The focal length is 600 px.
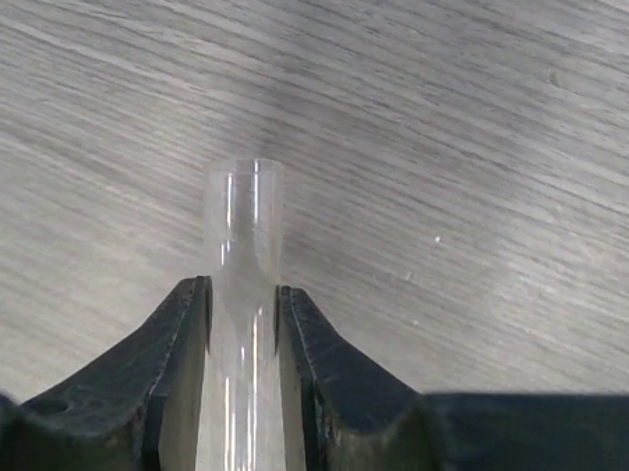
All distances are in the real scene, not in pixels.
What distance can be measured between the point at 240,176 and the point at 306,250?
2.9 centimetres

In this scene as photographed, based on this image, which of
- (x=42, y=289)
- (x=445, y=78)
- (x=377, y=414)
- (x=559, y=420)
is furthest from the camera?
(x=42, y=289)

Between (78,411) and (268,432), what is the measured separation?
133 millimetres

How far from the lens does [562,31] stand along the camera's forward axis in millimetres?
161

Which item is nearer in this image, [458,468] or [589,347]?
[458,468]

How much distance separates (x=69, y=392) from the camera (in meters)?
0.079

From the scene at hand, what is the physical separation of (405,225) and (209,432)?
0.308ft

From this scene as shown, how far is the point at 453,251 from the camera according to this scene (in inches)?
6.96

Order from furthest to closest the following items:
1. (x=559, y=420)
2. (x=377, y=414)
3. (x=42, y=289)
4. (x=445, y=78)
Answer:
(x=42, y=289)
(x=445, y=78)
(x=377, y=414)
(x=559, y=420)

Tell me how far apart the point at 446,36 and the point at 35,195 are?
134 mm

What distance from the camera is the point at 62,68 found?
0.177 metres

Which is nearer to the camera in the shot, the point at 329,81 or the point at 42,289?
the point at 329,81

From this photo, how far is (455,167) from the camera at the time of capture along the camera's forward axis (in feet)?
0.563

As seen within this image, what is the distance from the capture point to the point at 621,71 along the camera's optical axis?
0.532ft

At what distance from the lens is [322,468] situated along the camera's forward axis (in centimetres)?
7.3

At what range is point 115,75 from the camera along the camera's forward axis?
0.578 feet

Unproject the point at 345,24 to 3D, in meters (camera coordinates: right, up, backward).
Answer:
(0.008, 0.058, -0.166)

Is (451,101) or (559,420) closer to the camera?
(559,420)

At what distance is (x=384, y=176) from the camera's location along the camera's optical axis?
0.572ft

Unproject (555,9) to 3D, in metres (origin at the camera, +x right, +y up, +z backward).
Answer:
(0.061, 0.058, -0.160)

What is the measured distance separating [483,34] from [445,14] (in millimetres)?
11

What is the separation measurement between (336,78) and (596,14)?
0.067 m

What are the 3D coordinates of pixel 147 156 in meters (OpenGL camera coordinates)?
(-0.052, 0.024, -0.181)
